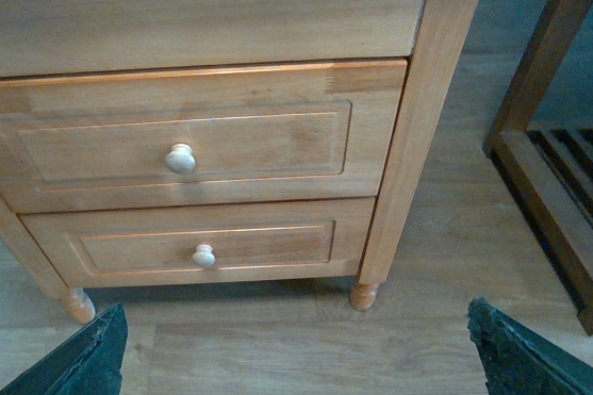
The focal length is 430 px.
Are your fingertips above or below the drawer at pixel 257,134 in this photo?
Below
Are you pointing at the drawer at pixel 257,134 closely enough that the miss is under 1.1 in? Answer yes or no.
No
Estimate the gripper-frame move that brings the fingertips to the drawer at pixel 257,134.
Left by 0.4 in, then down by 1.9 in, then forward by 10.8 in
